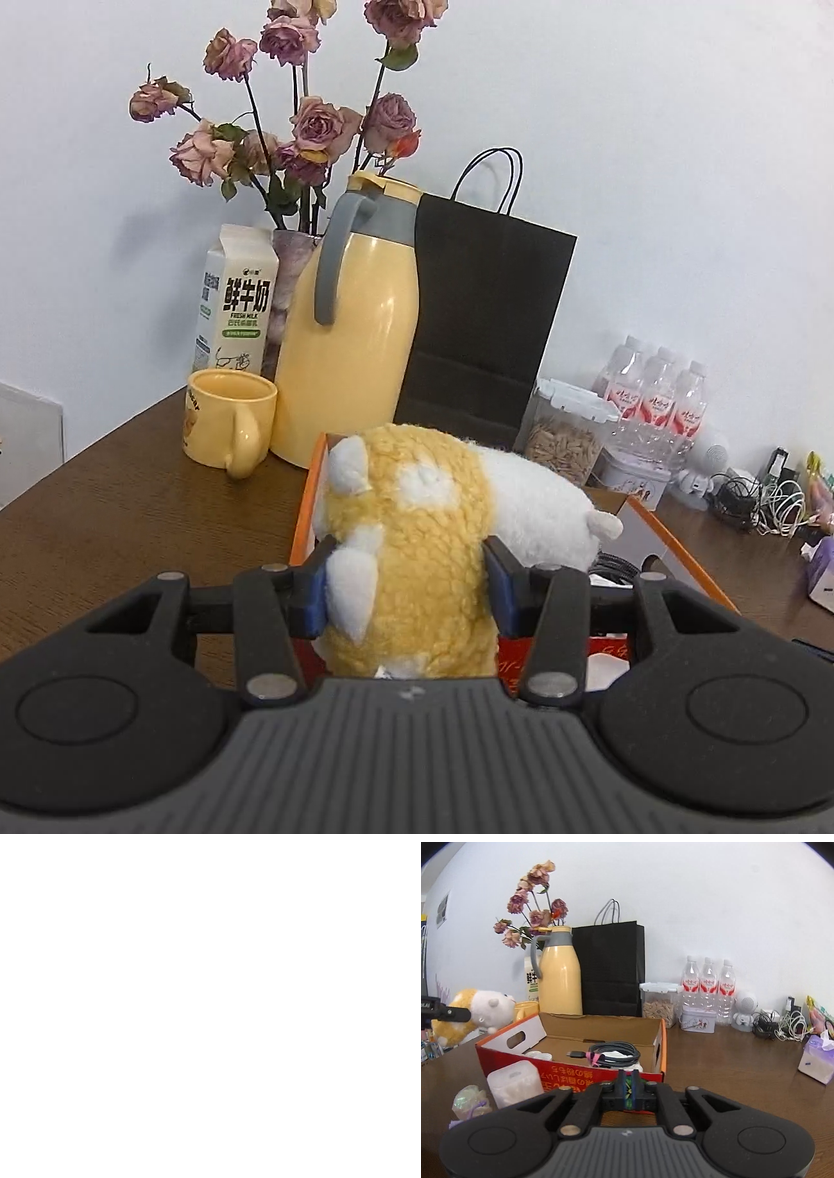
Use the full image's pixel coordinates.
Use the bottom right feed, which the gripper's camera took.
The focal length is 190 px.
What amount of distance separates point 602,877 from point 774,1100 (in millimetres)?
873

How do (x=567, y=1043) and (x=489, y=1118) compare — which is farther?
(x=567, y=1043)

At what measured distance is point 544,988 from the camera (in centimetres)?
51.5

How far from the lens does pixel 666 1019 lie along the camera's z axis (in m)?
0.56

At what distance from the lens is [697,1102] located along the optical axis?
75 millimetres

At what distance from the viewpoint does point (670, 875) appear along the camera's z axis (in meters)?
0.52

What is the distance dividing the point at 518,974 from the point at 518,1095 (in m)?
0.88

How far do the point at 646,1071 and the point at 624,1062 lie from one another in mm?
84

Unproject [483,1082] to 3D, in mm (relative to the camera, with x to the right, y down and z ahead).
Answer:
(-276, 104, 281)

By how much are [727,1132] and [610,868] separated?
84.7 centimetres

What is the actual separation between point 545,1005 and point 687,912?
22.01 inches

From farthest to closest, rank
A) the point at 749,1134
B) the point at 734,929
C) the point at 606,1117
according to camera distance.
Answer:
1. the point at 734,929
2. the point at 606,1117
3. the point at 749,1134

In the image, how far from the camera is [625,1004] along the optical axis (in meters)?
0.61

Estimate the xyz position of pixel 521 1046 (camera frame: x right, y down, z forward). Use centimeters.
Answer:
(-24.2, 4.0, 39.0)

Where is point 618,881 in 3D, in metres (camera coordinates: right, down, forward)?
(-0.034, -0.562, 0.576)

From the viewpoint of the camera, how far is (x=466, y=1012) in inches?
7.13

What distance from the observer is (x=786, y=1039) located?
1.560 ft

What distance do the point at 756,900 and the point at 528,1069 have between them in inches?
31.88

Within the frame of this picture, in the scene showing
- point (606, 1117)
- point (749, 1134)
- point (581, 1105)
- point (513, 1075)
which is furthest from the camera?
point (606, 1117)

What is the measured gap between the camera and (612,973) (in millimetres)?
596

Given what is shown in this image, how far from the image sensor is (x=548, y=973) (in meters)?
0.50

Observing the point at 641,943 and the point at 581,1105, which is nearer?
the point at 581,1105
